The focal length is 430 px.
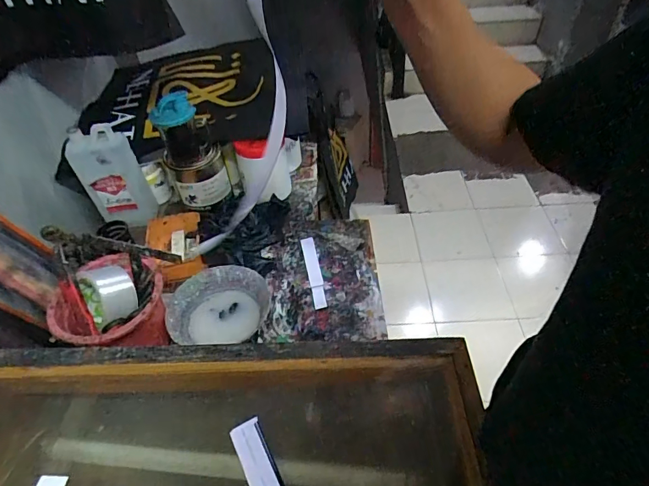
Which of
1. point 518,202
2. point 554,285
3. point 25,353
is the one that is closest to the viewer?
point 25,353

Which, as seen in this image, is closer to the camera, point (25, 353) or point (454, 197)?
point (25, 353)

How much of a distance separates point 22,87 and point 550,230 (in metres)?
1.883

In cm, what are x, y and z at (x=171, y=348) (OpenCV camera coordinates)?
(-17.9, 12.4, 50.0)

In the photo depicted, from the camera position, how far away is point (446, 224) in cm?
195.2

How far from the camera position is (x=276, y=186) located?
98.4 cm

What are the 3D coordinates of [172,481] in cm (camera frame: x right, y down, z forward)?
(-18.1, 28.3, 50.7)

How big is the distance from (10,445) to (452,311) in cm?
160.2

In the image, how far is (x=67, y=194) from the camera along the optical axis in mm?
893

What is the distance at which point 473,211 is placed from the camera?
1951 millimetres

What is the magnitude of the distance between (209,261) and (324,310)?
223 mm

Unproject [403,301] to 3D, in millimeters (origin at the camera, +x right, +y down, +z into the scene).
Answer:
(343, 250, 1839)

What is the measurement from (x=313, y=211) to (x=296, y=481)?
517mm

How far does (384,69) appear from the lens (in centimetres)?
241.3

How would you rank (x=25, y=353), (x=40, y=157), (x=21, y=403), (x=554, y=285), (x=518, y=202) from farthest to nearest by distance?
(x=518, y=202) → (x=554, y=285) → (x=40, y=157) → (x=21, y=403) → (x=25, y=353)

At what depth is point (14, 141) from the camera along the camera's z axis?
76.9 centimetres

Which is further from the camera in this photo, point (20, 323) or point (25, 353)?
point (20, 323)

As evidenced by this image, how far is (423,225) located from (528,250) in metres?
0.456

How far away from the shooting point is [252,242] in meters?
0.800

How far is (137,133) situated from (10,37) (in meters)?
0.258

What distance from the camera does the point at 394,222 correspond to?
197.9 cm

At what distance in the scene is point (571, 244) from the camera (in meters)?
1.780
